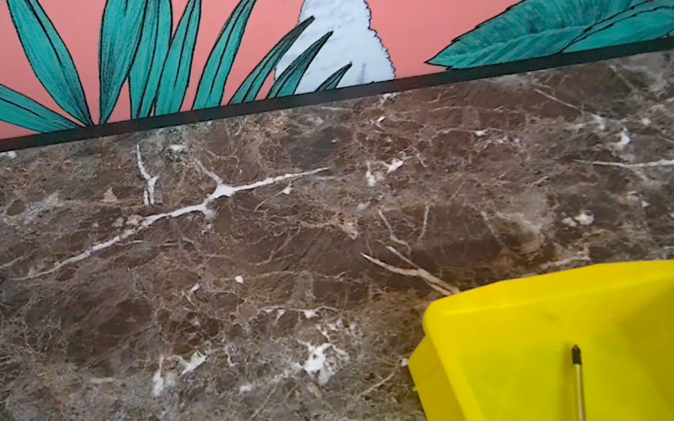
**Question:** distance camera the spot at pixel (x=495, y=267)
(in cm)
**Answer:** 43.0 cm

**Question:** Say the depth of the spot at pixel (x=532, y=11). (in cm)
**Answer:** 57.2 cm

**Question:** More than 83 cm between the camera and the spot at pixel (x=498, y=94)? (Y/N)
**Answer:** N

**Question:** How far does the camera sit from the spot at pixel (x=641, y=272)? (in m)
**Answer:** 0.350 m

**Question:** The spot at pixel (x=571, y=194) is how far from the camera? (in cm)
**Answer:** 48.5 cm

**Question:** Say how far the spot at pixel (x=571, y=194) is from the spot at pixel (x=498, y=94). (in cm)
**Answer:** 12.3 cm

